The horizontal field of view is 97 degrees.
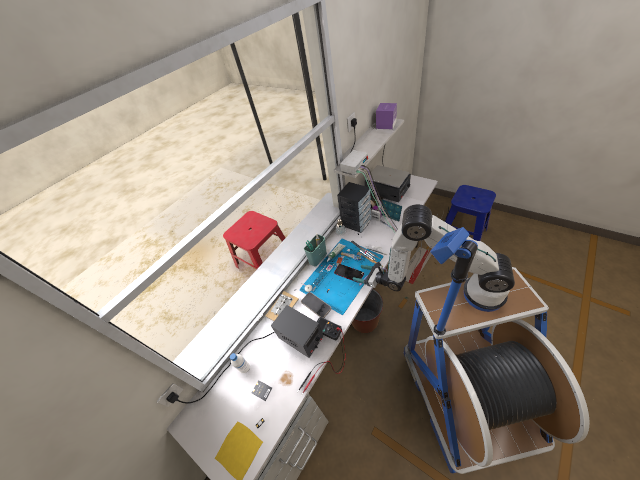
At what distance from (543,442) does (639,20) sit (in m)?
2.32

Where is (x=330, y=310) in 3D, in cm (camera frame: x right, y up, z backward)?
(5.6, -37.4, -150.9)

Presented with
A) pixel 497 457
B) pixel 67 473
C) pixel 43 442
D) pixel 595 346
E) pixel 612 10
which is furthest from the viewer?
pixel 595 346

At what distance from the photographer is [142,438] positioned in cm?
116.3

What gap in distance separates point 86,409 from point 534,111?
3000 millimetres

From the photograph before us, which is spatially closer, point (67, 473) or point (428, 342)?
point (67, 473)

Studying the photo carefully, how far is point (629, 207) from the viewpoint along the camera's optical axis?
216.1 centimetres

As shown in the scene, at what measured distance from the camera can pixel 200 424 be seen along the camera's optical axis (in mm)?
1249

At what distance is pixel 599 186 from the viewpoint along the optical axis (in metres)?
2.18

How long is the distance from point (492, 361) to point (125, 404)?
1557 mm

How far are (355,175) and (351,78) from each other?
0.51 meters

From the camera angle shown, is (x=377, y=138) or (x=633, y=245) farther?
(x=633, y=245)

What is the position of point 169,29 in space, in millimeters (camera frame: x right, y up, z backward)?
(-401, 561, -758)

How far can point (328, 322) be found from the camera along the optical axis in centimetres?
143.7

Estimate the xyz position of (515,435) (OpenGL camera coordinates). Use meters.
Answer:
(1.044, -1.044, -1.521)

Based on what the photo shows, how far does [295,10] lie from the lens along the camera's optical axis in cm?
104.5

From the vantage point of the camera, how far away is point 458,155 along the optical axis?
263.6 cm

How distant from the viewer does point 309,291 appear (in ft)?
5.25

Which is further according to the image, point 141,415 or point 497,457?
point 497,457

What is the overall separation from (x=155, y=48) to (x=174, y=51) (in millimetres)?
49

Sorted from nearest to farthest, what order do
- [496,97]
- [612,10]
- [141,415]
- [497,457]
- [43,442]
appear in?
[43,442] < [141,415] < [497,457] < [612,10] < [496,97]

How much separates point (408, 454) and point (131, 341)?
5.324 ft

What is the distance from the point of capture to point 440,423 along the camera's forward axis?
63.23 inches
